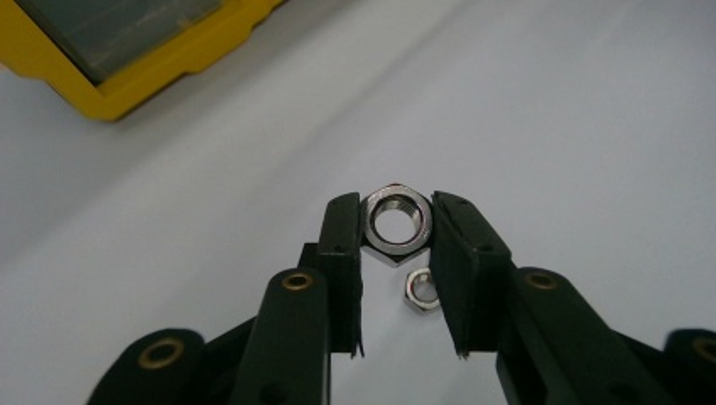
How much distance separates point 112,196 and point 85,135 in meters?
0.06

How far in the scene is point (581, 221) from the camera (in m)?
0.21

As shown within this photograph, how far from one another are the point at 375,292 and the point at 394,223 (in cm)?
4.1

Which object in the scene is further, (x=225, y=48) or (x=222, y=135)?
(x=225, y=48)

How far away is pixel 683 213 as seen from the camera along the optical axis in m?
0.21

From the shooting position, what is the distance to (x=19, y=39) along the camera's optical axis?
18.7 centimetres

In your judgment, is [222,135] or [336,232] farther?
[222,135]

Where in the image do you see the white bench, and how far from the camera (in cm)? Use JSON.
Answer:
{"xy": [593, 127], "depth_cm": 23.9}

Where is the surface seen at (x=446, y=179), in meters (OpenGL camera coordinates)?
(0.054, 0.014, -0.225)

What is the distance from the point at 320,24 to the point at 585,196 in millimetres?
232

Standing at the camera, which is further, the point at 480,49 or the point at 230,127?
the point at 480,49

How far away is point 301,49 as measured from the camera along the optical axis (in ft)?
0.93

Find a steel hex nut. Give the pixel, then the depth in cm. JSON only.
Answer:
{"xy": [397, 225], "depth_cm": 21.1}

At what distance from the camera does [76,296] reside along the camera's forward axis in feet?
0.66

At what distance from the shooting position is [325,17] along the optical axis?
0.30m

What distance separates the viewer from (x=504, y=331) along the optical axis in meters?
0.07

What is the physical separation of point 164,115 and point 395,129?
0.536 ft

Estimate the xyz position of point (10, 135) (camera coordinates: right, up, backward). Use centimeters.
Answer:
(-24.4, 4.7, -25.5)

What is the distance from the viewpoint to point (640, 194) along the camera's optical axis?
21.5 centimetres
